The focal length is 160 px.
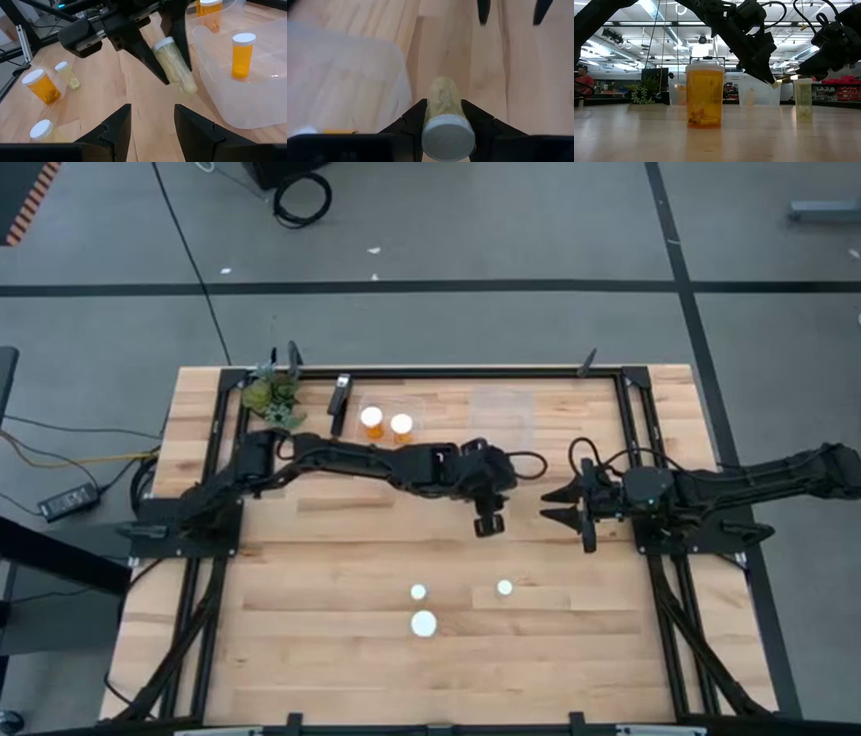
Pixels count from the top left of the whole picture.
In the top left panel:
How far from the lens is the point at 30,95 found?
0.388 m

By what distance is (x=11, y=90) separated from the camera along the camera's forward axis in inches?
17.63

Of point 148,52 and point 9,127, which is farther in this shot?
point 9,127

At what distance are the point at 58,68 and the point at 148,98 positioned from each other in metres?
0.195

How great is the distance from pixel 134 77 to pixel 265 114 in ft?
0.717

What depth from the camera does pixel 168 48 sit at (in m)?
0.164

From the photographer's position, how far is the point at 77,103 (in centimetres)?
31.0

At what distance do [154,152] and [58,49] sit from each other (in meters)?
0.563

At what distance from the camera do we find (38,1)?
1.915 ft

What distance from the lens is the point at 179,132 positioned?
0.312ft

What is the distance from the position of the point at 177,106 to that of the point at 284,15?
397 mm

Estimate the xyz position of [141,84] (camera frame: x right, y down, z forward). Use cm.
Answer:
(-0.3, 0.7, 29.7)

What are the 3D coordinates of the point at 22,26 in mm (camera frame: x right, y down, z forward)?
(-466, -207, 589)

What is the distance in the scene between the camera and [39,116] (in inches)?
12.28

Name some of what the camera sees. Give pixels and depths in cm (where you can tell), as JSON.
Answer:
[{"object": "small pale bottle", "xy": [174, 62], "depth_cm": 16.5}, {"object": "clear plastic bin", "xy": [257, 106]}]

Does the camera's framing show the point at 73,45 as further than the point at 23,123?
No

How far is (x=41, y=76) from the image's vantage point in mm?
306

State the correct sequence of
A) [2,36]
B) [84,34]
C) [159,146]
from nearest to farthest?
1. [84,34]
2. [159,146]
3. [2,36]
